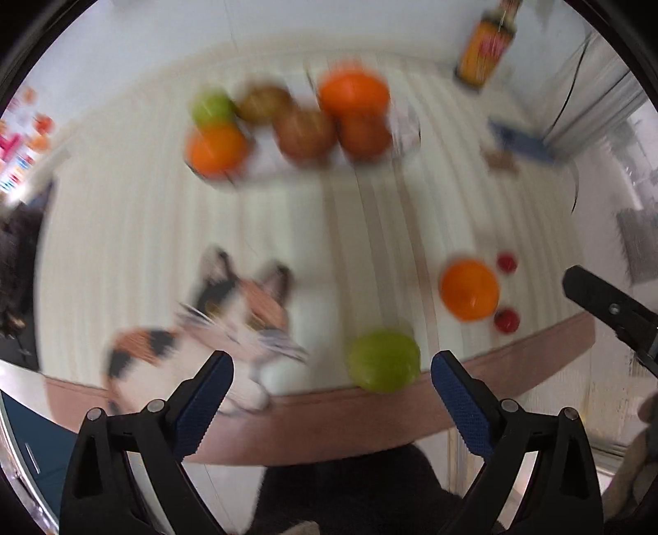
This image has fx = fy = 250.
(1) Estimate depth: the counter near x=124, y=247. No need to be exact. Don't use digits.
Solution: twenty-three centimetres
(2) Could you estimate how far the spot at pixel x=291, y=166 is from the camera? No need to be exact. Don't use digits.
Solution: twenty-five centimetres
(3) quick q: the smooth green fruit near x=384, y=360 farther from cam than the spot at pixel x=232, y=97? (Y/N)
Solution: N
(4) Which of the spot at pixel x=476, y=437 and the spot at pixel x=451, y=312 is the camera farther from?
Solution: the spot at pixel x=451, y=312
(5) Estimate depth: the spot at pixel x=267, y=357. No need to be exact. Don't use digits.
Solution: twenty-two centimetres
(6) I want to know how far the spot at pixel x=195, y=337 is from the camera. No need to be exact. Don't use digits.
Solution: twenty-two centimetres
